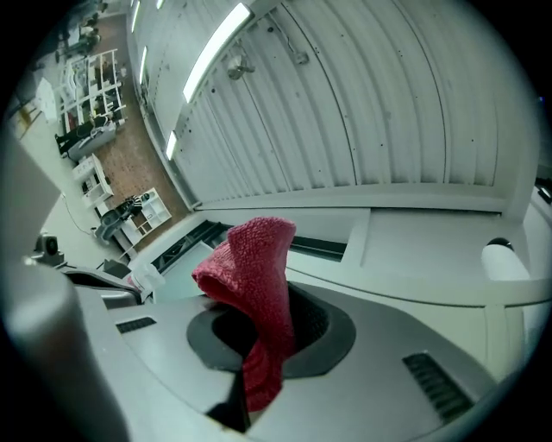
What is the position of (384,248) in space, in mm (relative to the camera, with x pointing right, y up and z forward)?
(588, -161, 576)

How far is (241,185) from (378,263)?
1.966m

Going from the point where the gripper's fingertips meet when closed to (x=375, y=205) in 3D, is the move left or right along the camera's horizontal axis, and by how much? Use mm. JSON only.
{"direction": "right", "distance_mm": 746}

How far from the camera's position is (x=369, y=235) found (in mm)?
691

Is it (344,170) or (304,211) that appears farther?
(304,211)

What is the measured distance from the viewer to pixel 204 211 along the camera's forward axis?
3.233 m

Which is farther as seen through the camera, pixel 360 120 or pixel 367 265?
pixel 360 120

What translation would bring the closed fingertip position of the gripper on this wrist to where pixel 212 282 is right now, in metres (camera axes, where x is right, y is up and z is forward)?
(-0.027, 0.018, -0.043)

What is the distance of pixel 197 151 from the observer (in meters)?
2.285

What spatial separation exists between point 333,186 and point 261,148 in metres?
0.884

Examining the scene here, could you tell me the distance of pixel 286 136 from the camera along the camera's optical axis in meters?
1.131

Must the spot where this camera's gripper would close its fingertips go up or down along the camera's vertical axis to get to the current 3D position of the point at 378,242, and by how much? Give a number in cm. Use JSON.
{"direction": "down", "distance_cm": 8.2}

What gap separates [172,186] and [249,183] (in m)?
3.466

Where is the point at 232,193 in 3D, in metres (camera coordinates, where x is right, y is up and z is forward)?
(-0.800, 0.459, 2.359)

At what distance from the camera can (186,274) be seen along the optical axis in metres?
1.700

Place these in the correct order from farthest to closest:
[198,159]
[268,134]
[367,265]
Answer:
[198,159]
[268,134]
[367,265]

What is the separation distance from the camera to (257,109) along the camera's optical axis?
1.091 meters

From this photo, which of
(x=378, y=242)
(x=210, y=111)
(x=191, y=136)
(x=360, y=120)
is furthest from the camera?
(x=191, y=136)

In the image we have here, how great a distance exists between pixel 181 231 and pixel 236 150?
280.2 cm

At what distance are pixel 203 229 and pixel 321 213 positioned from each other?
310.5 cm

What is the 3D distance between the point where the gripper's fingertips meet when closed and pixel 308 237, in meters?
1.290

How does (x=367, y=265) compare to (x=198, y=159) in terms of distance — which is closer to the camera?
(x=367, y=265)

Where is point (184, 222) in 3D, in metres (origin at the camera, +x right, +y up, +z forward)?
(-2.652, -0.117, 3.361)

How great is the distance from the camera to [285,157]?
129.0 centimetres

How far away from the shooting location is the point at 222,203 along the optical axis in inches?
104.10

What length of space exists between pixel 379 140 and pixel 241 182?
1792mm

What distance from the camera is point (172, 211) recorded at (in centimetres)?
359.4
